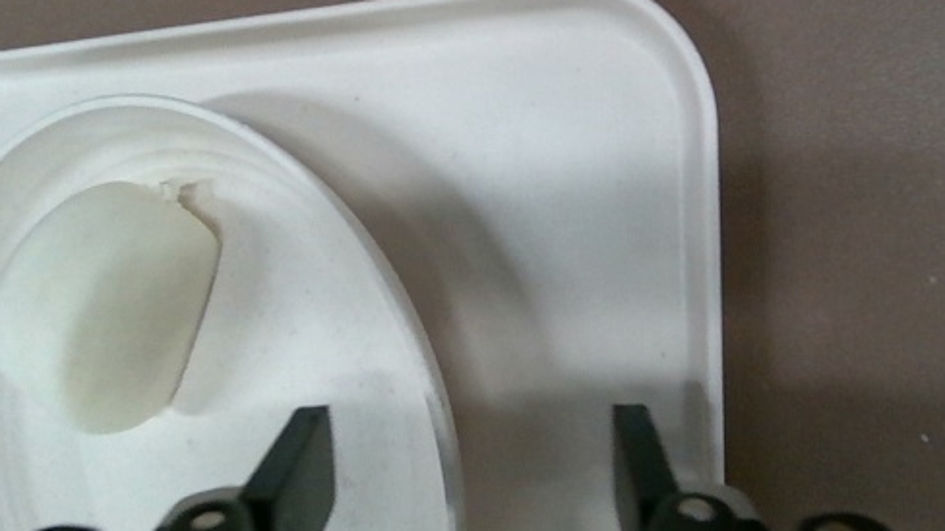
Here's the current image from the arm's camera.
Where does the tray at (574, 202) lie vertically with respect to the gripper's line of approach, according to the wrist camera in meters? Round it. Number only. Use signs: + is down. -0.05
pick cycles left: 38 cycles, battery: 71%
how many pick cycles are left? There are 38 cycles left.
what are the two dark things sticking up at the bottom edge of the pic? They're the fingers of the gripper.
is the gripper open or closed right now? Open, fingers apart
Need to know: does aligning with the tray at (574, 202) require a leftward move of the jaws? No.
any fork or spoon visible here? No, there's no cutlery in view.
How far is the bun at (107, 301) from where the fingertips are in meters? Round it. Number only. 0.09
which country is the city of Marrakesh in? Marrakesh is in Morocco.
